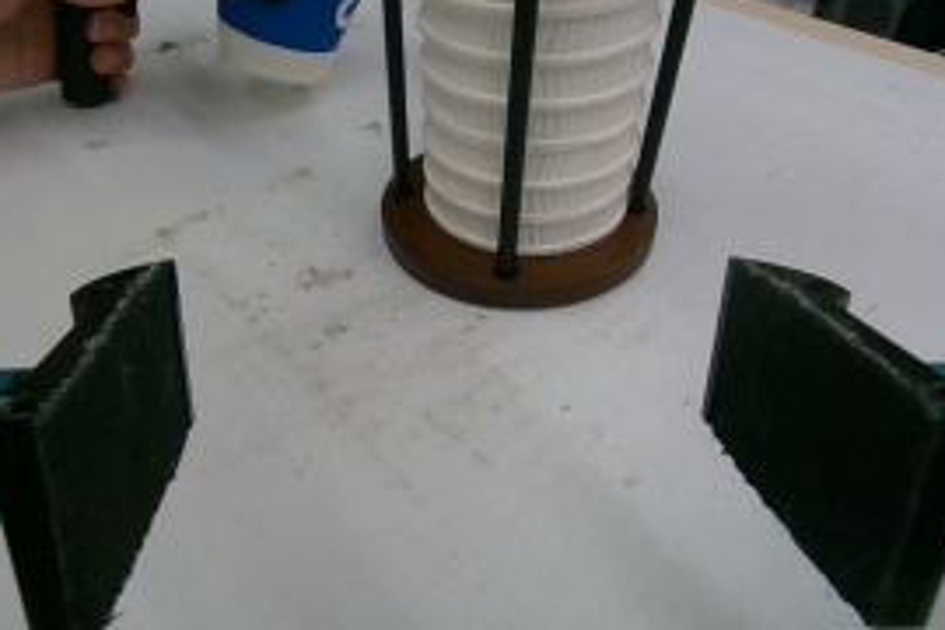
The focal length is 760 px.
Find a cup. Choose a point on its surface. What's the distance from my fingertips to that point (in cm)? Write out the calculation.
Where the fingertips would meet: pixel (448, 393), depth ~ 11.2 cm
Cup: pixel (278, 36), depth ~ 35.2 cm
Ahead = object depth - fingertip depth = 35.2 - 11.2 = 24.0 cm
Right of the fingertips ~ -6.0 cm
Down from the fingertips ~ -15.1 cm
Straight-line distance = sqrt(ahead**2 + right**2 + down**2) = sqrt(24.0**2 + (-6.0)**2 + (-15.1)**2) = 29.0 cm
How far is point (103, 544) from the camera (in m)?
0.082
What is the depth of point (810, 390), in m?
0.088
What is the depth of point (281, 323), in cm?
27.1
